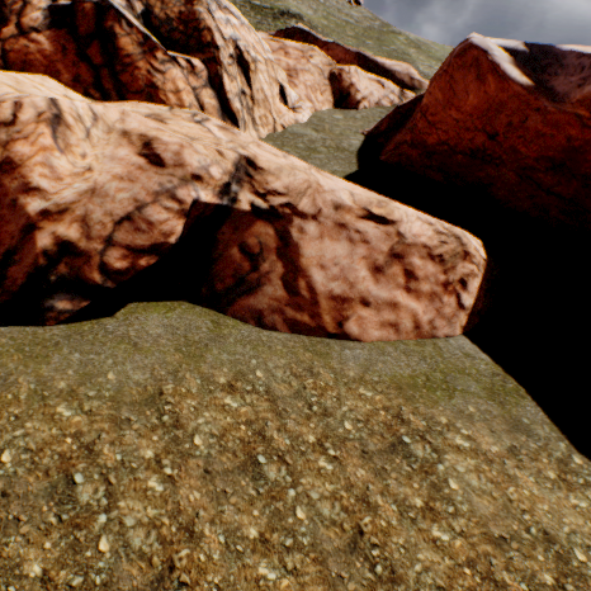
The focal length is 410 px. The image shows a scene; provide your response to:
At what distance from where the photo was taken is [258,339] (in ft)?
31.4

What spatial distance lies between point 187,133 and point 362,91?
22.4 meters

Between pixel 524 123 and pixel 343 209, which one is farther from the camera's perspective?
pixel 524 123

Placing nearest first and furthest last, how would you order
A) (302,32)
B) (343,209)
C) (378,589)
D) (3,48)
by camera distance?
(378,589), (343,209), (3,48), (302,32)

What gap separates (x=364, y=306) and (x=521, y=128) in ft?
36.4

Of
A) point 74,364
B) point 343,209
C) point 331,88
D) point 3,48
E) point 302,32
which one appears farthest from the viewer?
point 302,32

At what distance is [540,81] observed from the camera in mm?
16373

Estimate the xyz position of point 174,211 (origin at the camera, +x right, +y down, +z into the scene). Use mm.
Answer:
(-2762, -1857, 9187)

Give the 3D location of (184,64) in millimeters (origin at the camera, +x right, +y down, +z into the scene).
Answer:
(-4902, -9926, 18344)

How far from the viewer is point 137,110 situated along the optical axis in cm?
1235

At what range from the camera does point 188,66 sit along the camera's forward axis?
1846cm

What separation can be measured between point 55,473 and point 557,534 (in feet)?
27.8

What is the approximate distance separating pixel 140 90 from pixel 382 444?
666 inches

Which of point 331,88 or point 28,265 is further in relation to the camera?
point 331,88

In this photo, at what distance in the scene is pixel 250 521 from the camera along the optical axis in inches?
238

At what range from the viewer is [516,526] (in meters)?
6.98

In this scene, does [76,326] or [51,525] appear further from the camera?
[76,326]

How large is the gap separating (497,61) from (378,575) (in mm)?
17871

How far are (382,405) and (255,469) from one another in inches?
128

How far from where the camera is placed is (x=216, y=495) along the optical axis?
20.5ft

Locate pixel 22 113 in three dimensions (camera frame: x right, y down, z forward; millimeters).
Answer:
(-5620, -3686, 8293)

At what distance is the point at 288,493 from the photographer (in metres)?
6.59

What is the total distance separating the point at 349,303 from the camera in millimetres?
10449
